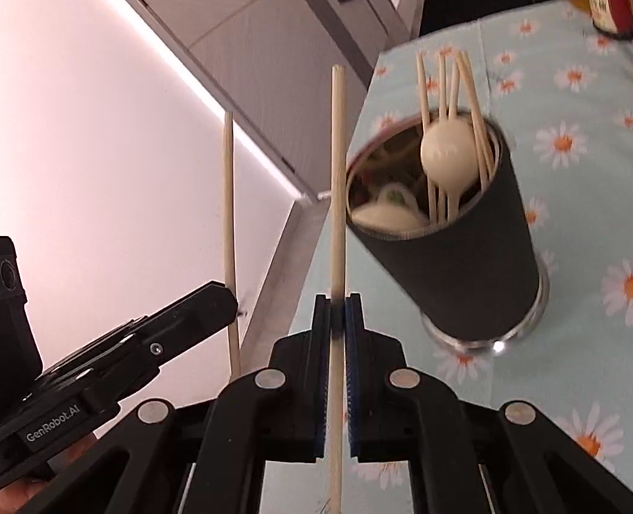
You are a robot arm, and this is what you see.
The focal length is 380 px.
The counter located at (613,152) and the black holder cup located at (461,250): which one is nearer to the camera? The black holder cup.
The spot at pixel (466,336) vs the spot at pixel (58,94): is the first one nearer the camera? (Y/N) Y.
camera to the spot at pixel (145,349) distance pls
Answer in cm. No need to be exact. 14 cm.
